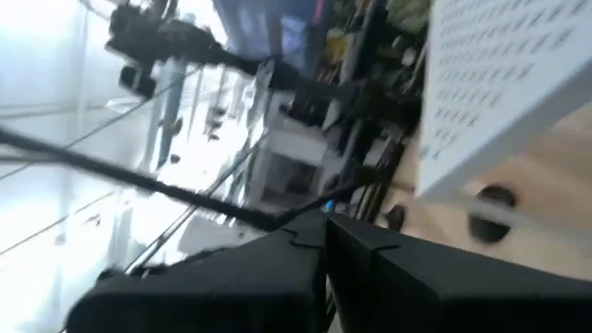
Input: Is pixel column 254, row 174 or pixel column 249, row 62 the nearer one?
Output: pixel column 249, row 62
Input: Please report the distance between the lens and pixel column 98, row 28. In m, please. Digits only.
Output: 2.98
Input: Say which is nearer to the lens: pixel column 351, row 160 or pixel column 159, row 255.
Output: pixel column 351, row 160
